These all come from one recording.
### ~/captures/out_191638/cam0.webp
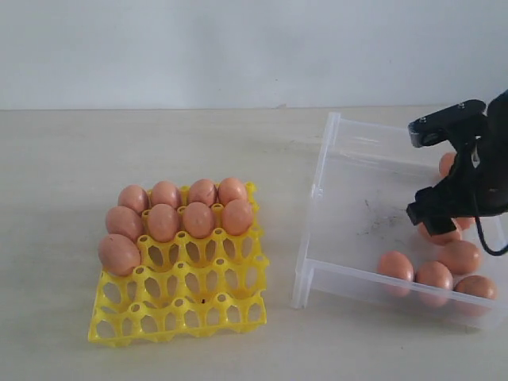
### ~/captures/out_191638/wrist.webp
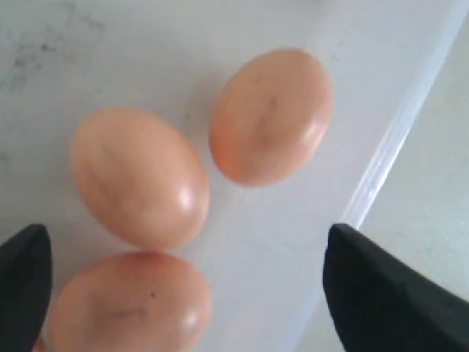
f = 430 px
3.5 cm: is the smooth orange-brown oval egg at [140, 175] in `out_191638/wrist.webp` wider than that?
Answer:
Yes
